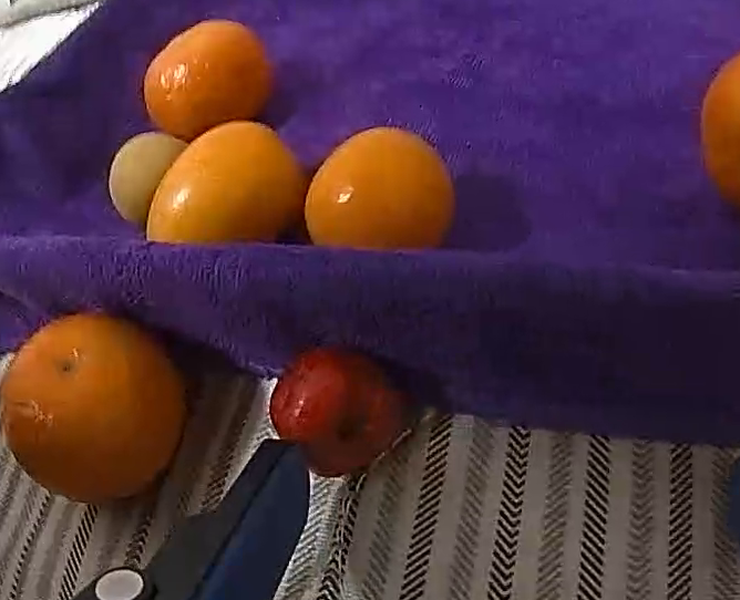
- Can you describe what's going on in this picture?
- Several round orange fruits and a small pale ball-like item are on and around a purple cloth, with a shiny red fruit near its lower edge. Beneath the cloth is a pale fabric with dark patterned stripes. Part of a dark gripper reaches in from the bottom.
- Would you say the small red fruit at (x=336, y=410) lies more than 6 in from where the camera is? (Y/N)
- N
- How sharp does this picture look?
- Somewhat soft and grainy
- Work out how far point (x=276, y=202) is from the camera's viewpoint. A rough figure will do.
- 6 in
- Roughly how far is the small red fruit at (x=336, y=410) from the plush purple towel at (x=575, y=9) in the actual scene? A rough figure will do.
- 6 in
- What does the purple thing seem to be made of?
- It looks like a soft, fuzzy plush fabric.
